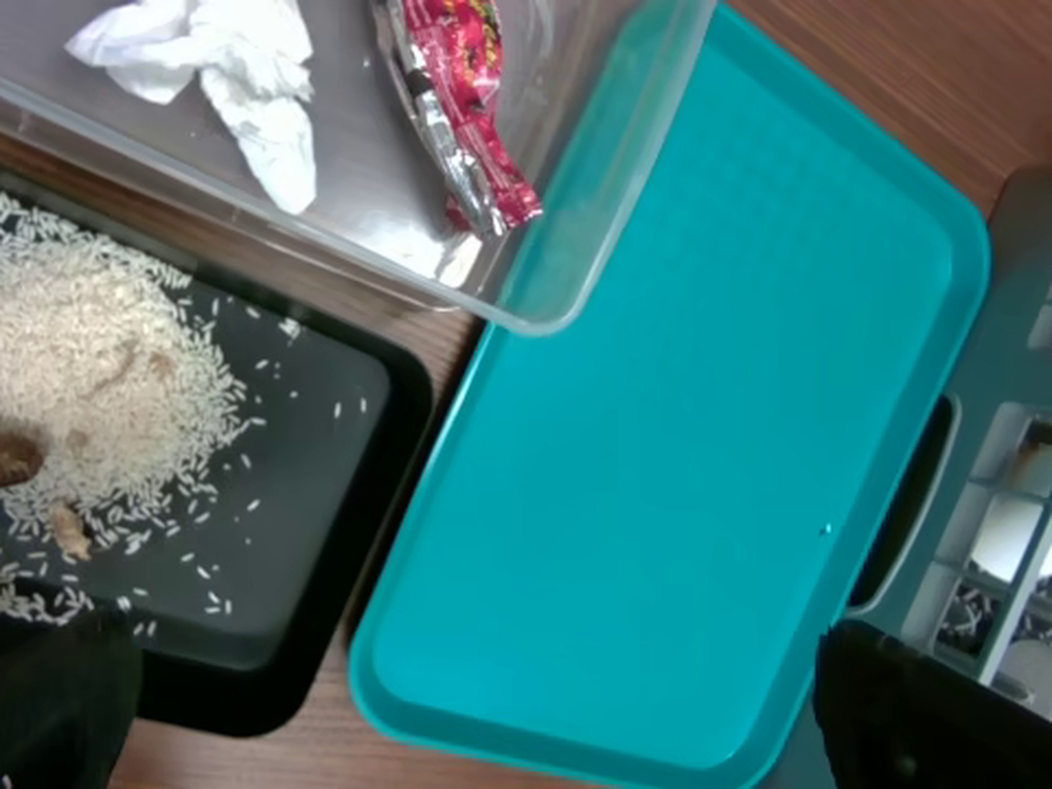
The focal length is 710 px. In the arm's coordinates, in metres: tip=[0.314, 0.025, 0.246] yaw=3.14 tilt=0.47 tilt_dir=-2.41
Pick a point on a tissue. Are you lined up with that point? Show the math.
Tissue: at (237, 42)
Spot straight below the gripper: (287, 394)
Gap right in the picture ≈ -0.018 m
Gap up in the picture ≈ 0.136 m
Picture right, in the arm's axes = (cos(yaw), sin(yaw)) = (cos(3.14), sin(3.14)) = (-1.000, 0.002)
Picture up, in the arm's axes = (-sin(yaw), cos(yaw)) = (-0.002, -1.000)
Move = gap right × picture right + gap up × picture up = -0.018 × (-1.000, 0.002) + 0.136 × (-0.002, -1.000) = (0.018, -0.136) m
New position = tip + move = (0.314, 0.025) + (0.018, -0.136) = (0.332, -0.111) m
Length of the move = √(0.018² + (-0.136)²) = 0.137 m
Lined up (within 0.02 m)? 0.137 ≥ 0.02, so no
